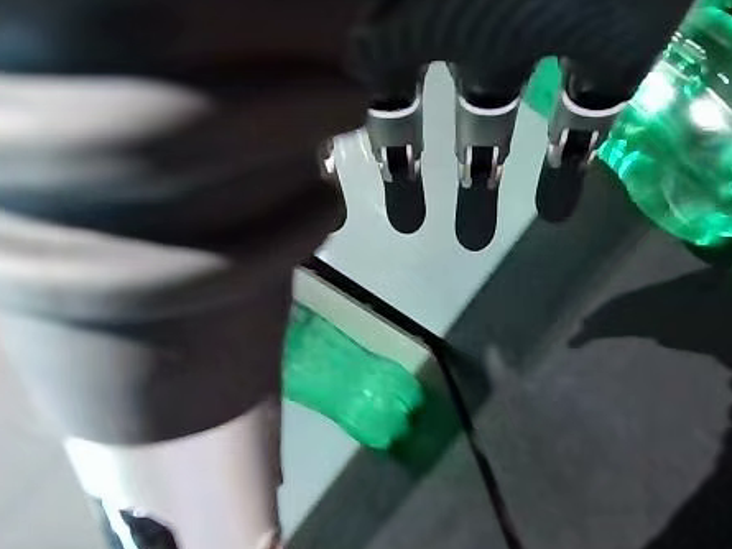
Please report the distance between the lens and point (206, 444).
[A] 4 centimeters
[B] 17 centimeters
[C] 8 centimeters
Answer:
C
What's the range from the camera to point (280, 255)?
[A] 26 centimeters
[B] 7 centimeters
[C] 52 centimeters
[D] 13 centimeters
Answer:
B
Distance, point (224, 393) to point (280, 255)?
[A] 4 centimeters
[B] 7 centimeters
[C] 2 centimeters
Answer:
C
